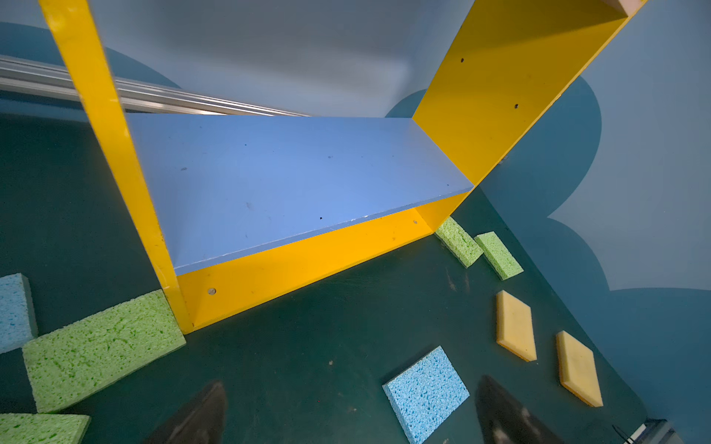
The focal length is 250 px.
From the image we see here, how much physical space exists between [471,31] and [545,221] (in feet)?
1.635

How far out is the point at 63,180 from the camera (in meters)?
0.348

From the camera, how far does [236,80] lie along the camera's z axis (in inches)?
17.59

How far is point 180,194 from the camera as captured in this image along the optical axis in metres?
0.239

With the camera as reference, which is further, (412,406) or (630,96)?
(630,96)

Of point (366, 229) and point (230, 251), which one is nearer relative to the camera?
point (230, 251)

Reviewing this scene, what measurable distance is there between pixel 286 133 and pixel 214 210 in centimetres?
15.9

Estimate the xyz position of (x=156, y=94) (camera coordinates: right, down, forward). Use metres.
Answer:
(-0.305, -0.220, 0.394)

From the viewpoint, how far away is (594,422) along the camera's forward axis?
45.7cm

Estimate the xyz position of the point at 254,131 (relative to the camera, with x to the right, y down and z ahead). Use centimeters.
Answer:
(-12.4, -13.6, 32.5)

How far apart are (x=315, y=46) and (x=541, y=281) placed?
0.718 m

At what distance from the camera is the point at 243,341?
1.054 feet

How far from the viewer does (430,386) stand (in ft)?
1.184

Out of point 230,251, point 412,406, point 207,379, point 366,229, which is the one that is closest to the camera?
point 230,251

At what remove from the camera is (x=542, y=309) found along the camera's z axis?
22.72 inches

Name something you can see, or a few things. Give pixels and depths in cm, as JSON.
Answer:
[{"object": "blue sponge", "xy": [425, 391], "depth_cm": 35.4}]

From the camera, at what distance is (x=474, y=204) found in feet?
2.373

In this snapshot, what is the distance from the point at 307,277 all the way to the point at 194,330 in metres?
0.158
